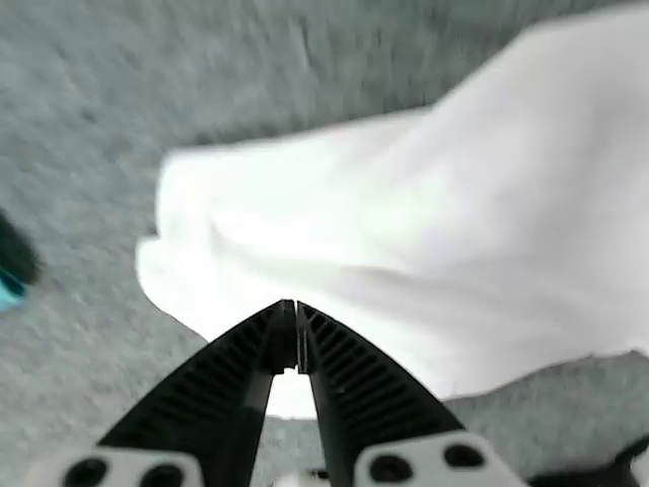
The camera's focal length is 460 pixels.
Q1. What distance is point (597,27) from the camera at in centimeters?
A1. 14.0

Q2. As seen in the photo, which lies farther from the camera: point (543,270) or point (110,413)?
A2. point (110,413)

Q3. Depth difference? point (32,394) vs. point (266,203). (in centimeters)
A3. 5.8

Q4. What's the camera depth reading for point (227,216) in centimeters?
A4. 17.4

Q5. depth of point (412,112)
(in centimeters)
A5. 15.3

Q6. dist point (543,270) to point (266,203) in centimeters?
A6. 11.7

